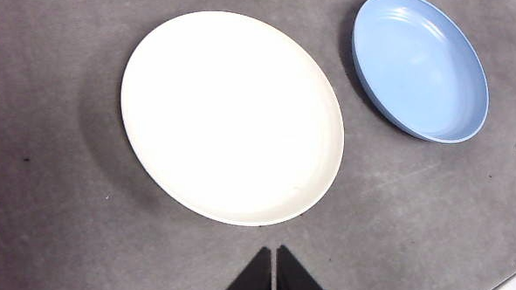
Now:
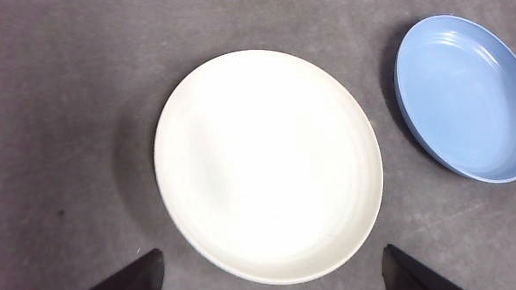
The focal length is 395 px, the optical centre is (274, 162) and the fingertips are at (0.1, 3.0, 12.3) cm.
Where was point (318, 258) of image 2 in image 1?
[285, 205]
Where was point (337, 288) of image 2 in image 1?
[303, 237]
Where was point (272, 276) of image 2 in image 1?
[244, 220]
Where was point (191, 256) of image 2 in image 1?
[162, 203]
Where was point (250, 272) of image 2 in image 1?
[222, 217]
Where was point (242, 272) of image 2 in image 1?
[212, 214]
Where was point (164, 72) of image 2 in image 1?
[129, 30]
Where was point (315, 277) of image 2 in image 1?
[282, 221]
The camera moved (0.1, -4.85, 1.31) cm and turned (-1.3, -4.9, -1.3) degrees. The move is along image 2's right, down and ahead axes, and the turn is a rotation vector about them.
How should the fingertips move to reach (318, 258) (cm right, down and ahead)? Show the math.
Match in image 1: (285, 205)
Lens distortion: small
Without the rotation = (285, 205) rotated by (1.3, 4.9, 1.3) degrees = (318, 197)
Parallax in y = 197 − 258 = -61 px
Pixels from centre = 197 − 162 = 35 px
Depth = (focal length × move down − pixels from centre × move ahead) ÷ parallax = (395 × (-4.85) − 35 × 1.31) ÷ (-61) = (-1915.75 − 45.85) ÷ (-61) = -1961.6 ÷ (-61) = 32.2 cm
Right of the camera = (x − centre x) × depth ÷ focal length = (318 − 274) × 32.2 ÷ 395 = 3.6 cm
Down from the camera = (y − centre y) × depth ÷ focal length = (258 − 162) × 32.2 ÷ 395 = 7.8 cm
Offset = (right, down, depth) − fingertips = (3.6, 7.8, 32.2) − (0.1, 3.0, 12.3) = (3.5, 4.8, 19.9) cm
Between the fingers? no
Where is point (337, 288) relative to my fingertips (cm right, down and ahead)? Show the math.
Match in image 1: (303, 237)
Lens distortion: small
Without the rotation = (303, 237) rotated by (1.3, 4.9, 1.3) degrees = (335, 229)
Parallax in y = 229 − 288 = -59 px
Pixels from centre = 229 − 162 = 67 px
Depth = (focal length × move down − pixels from centre × move ahead) ÷ parallax = (395 × (-4.85) − 67 × 1.31) ÷ (-59) = (-1915.75 − 87.77) ÷ (-59) = -2003.52 ÷ (-59) = 34.0 cm
Right of the camera = (x − centre x) × depth ÷ focal length = (337 − 274) × 34.0 ÷ 395 = 5.4 cm
Down from the camera = (y − centre y) × depth ÷ focal length = (288 − 162) × 34.0 ÷ 395 = 10.8 cm
Offset = (right, down, depth) − fingertips = (5.4, 10.8, 34.0) − (0.1, 3.0, 12.3) = (5.3, 7.8, 21.7) cm
Between the fingers? no
